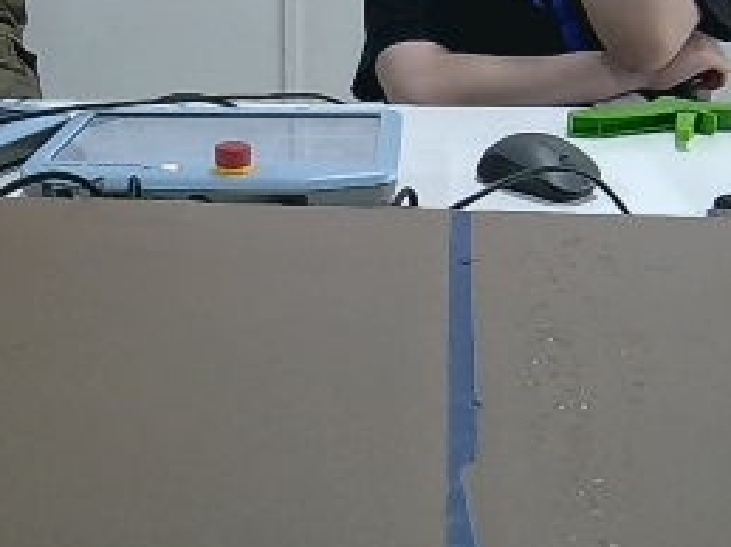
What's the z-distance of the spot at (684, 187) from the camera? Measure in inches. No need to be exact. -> 42 inches.
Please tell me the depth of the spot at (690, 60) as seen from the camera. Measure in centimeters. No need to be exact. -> 144 centimeters.
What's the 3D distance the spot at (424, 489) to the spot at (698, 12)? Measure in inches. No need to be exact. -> 46 inches.
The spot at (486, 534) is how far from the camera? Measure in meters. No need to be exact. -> 0.38 meters.
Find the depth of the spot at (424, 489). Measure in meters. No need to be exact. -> 0.41 meters.
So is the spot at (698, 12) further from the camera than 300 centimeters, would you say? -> Nope.
